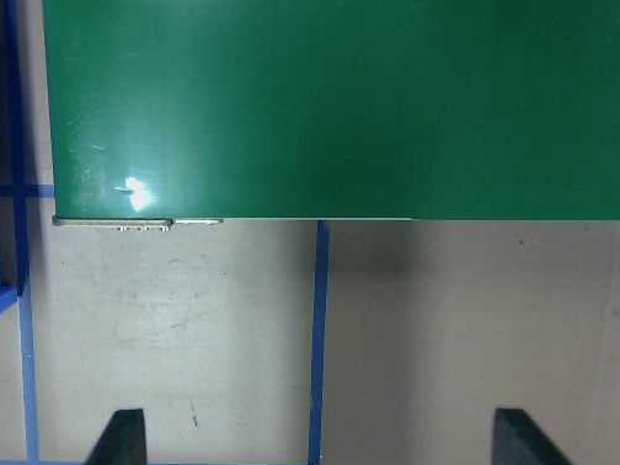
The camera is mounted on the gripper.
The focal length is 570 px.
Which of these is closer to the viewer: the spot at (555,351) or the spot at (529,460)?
spot at (529,460)

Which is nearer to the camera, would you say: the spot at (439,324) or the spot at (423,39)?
spot at (423,39)

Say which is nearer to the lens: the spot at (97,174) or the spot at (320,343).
spot at (97,174)

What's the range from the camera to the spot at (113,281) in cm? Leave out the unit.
45.5

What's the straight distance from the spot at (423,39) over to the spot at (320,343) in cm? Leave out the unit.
25.1

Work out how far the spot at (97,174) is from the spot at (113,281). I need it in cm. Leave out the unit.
11.7

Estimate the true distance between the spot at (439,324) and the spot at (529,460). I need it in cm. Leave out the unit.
35.8

